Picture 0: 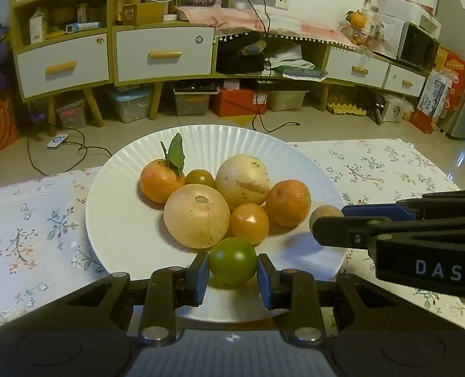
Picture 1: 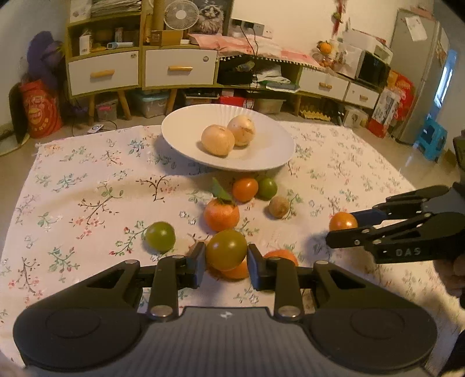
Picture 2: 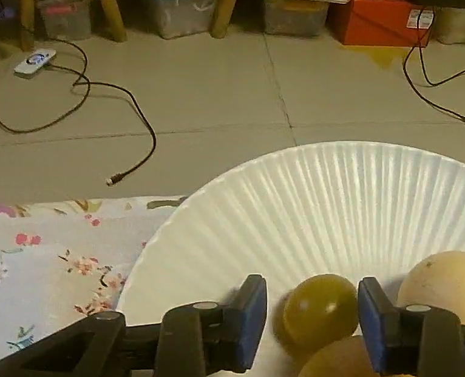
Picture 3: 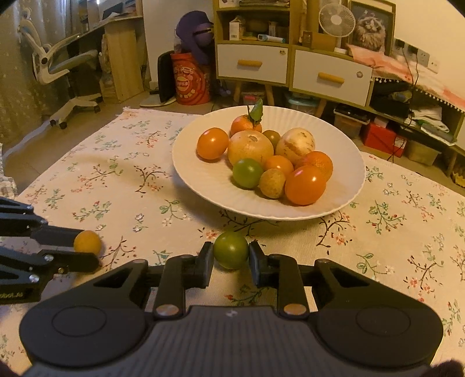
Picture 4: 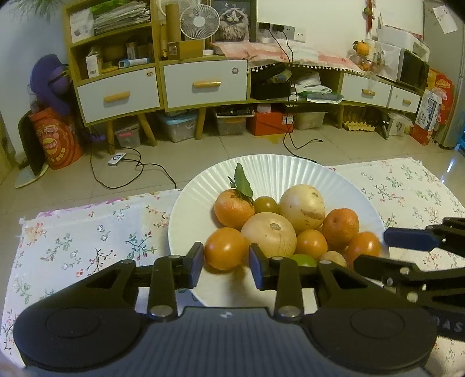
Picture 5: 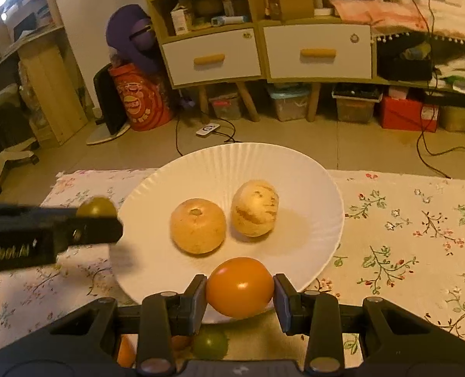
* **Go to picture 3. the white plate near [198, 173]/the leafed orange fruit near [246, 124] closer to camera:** The white plate.
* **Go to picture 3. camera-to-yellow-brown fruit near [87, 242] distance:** 15.0 centimetres.
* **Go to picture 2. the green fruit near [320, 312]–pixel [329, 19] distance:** 98.4 centimetres.
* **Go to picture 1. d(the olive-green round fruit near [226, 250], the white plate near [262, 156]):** 20.8 centimetres.
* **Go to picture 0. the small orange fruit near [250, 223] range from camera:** 19.0 centimetres.
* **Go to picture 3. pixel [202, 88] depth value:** 119.9 centimetres.
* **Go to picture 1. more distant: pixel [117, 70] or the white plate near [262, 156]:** Pixel [117, 70].
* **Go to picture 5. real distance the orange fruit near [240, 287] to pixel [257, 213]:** 11.2 centimetres.
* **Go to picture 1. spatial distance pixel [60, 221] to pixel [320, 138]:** 51.4 centimetres.
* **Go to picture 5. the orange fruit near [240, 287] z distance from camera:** 12.5 centimetres.
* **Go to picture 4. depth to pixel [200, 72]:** 79.8 centimetres.
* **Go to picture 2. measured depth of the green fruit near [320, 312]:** 15.7 centimetres.
